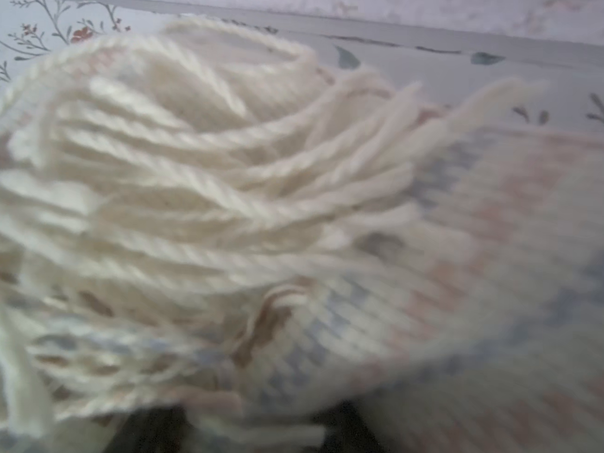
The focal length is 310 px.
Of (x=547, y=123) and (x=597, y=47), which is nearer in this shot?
(x=547, y=123)

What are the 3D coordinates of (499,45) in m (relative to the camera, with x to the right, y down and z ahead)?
(0.101, -0.089, 0.188)

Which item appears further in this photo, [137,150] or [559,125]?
[559,125]

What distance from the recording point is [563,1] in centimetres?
18.6

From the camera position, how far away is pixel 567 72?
177 millimetres

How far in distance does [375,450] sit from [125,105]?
9.1 centimetres

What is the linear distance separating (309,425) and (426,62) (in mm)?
174

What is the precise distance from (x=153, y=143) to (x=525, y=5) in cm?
21.2

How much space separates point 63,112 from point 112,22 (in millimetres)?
196

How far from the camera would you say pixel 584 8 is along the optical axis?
18.6cm

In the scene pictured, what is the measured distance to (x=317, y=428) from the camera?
0.072m

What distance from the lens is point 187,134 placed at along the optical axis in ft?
0.224

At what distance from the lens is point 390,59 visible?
180 mm

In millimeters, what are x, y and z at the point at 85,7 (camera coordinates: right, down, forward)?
(-166, -158, 211)

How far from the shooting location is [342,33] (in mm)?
193

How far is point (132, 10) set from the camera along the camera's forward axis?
0.666ft

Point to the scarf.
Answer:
[186,184]

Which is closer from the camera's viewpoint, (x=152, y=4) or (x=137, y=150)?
(x=137, y=150)
